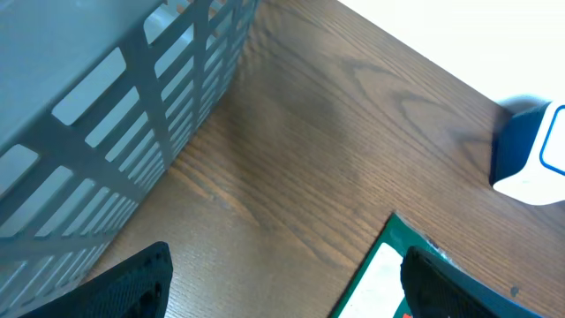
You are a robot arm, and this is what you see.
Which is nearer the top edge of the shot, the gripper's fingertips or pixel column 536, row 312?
the gripper's fingertips
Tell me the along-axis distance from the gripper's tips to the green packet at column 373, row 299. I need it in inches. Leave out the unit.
5.8
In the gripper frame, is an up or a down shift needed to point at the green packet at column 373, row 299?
down
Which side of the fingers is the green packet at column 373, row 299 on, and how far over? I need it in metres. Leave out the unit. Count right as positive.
0.101
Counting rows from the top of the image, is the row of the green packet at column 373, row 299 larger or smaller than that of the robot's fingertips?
larger
